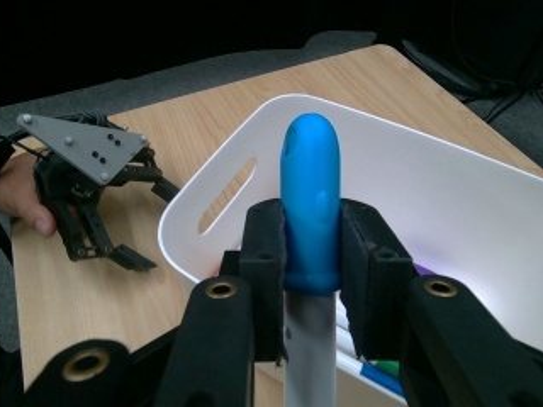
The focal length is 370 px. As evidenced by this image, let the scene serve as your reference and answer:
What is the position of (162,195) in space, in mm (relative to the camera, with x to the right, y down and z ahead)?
(-116, -8, 396)

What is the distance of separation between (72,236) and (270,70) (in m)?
1.450

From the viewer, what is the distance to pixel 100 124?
305 mm

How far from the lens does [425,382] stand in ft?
0.211

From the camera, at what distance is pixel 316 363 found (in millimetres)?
90

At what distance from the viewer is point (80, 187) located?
321 millimetres

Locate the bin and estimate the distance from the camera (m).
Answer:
(464,211), 0.301 m

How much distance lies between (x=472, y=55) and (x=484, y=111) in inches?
9.63

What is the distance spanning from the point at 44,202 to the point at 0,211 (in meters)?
0.068

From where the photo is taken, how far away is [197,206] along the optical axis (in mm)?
257

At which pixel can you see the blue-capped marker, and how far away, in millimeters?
(309, 204), 93 millimeters

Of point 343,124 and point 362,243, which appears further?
point 343,124

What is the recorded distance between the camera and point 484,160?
261mm

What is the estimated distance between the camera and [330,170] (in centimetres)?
9.5

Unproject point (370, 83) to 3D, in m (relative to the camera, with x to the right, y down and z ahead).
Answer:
(0.151, -0.181, 0.555)

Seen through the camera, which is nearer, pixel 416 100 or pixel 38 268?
pixel 38 268

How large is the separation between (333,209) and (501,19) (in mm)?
1680

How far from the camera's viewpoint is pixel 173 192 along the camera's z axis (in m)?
0.393

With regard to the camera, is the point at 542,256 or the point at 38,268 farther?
the point at 38,268
